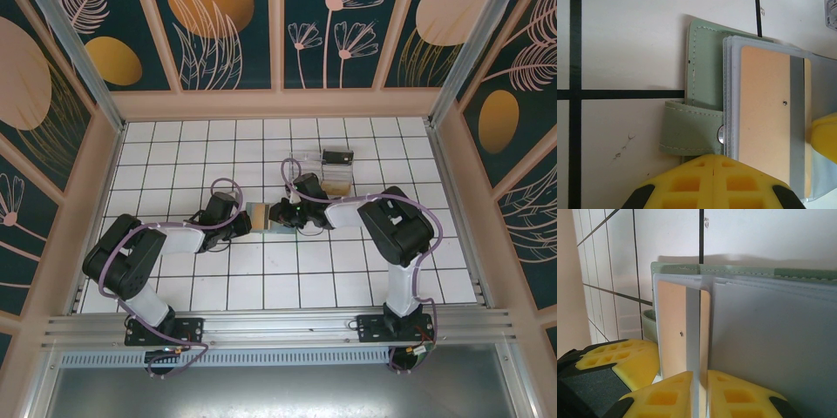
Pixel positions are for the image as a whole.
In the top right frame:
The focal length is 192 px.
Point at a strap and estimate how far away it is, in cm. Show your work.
Position in the image: (690, 128)
Edges: (662, 126), (716, 133)
Apparent size = sqrt((716 - 662)^2 + (133 - 126)^2) = 54 px
True size: about 2.5 cm
Depth = focal length * true size / apparent size = 192 * 2.5 / 54 = 8.9 cm
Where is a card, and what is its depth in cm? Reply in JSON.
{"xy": [764, 113], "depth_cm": 10.3}
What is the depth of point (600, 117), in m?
0.08
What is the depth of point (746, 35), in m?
0.12
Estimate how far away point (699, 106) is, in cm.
9.2
